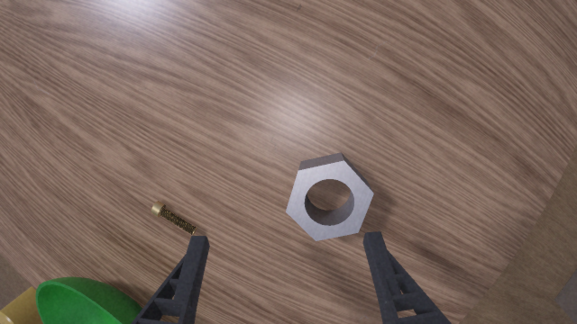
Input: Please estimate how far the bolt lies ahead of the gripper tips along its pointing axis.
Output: 4.5 cm.
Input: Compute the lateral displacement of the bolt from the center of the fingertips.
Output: 7.0 cm left.
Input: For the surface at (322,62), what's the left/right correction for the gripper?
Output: 2.0 cm right.
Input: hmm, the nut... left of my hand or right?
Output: Right.
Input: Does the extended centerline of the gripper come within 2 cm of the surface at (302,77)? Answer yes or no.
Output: No.
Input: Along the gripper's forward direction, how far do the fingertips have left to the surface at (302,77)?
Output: 6.8 cm.
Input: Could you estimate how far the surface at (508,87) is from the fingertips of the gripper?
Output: 15.2 cm.
